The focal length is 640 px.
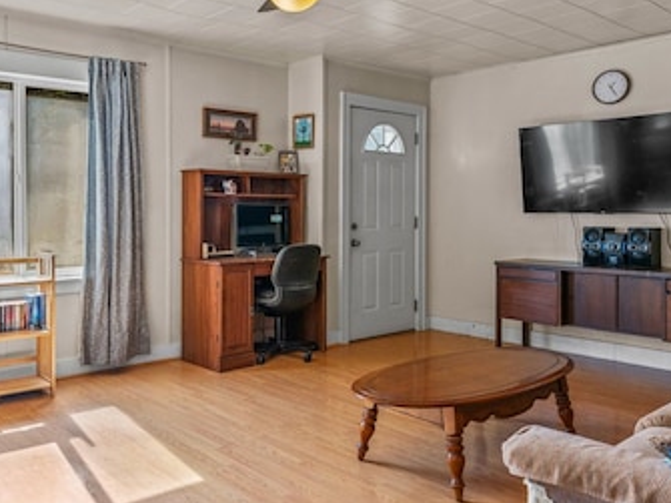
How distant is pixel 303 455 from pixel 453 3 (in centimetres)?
294

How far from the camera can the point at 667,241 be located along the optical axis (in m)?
5.33

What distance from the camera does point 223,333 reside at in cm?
482

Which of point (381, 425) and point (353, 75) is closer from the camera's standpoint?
point (381, 425)

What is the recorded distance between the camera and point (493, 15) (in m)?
4.53

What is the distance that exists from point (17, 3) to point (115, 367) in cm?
266

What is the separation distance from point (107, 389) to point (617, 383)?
11.6 feet

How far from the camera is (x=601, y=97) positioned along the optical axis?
219 inches

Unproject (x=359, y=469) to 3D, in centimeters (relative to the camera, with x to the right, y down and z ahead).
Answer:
(10, 102, 309)

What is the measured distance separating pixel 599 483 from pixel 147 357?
4020mm

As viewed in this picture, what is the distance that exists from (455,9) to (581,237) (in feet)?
7.71

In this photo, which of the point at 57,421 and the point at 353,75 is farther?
the point at 353,75

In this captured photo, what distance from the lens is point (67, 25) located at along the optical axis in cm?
436

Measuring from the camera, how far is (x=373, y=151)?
20.1 ft

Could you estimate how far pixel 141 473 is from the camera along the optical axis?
115 inches

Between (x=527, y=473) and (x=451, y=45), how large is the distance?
4.31m

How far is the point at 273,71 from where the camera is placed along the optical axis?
5.79 meters

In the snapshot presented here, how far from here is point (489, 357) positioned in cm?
363

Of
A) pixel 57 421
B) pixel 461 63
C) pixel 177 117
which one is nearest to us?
pixel 57 421

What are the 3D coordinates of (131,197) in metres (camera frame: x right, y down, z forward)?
(-1.55, -0.41, 4.68)

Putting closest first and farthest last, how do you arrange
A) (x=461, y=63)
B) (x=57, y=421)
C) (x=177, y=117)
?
(x=57, y=421) → (x=177, y=117) → (x=461, y=63)

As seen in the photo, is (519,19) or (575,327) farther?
(575,327)

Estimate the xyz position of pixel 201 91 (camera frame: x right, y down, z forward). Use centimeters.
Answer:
(-113, -134, 525)
